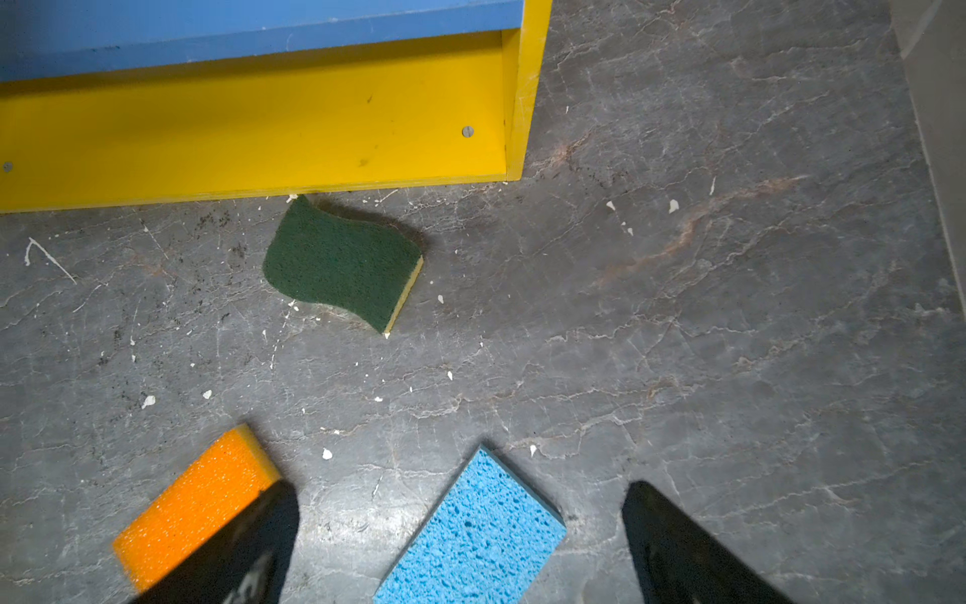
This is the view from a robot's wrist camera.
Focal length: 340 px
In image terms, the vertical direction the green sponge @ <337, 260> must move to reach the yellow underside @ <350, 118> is up.
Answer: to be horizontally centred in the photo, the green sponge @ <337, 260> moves right.
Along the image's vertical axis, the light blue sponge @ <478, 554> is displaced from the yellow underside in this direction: down.
